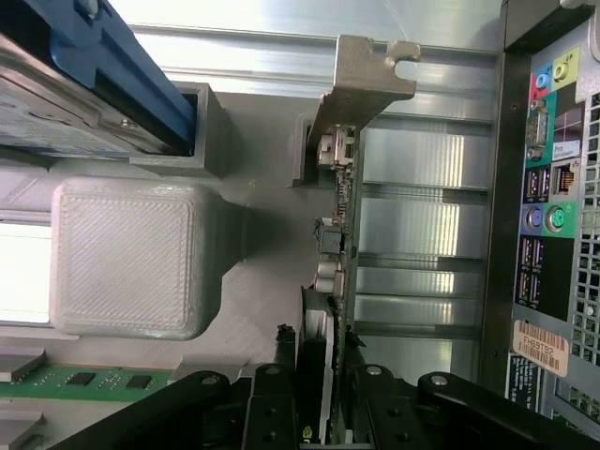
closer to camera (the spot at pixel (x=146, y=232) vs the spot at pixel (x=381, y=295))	The spot at pixel (x=146, y=232)
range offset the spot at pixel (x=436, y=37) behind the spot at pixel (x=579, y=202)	5 centimetres
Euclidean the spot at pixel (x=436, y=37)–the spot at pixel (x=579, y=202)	12 centimetres
